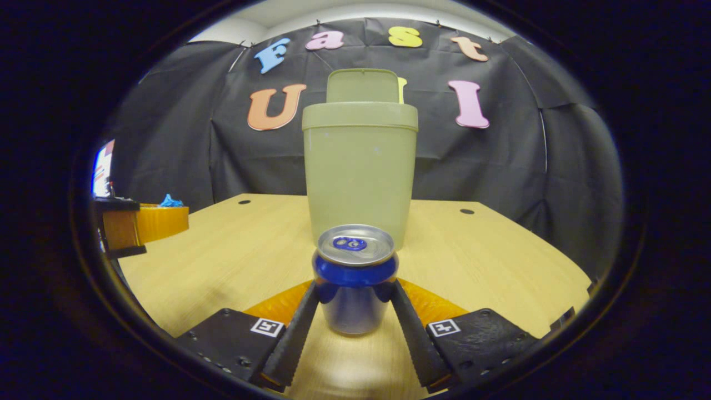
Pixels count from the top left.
The surface at <373, 220> sits 12.3 inches from the camera.
Comparing how far the surface at <390, 284> and the surface at <445, 259> are from the camera, the farther is the surface at <445, 259>.
Relative to the camera, the surface at <301, 234> sits at a depth of 15.6 inches.
Measured from the camera, the farther of the surface at <431, 216> and the surface at <349, 276> is the surface at <431, 216>.
The surface at <401, 256> lies at roughly 12.4 inches from the camera.
The surface at <349, 276> and the surface at <401, 256> are 9.7 inches apart.
A string stretched from the surface at <373, 220> to the surface at <431, 216> would measure 11.5 inches.
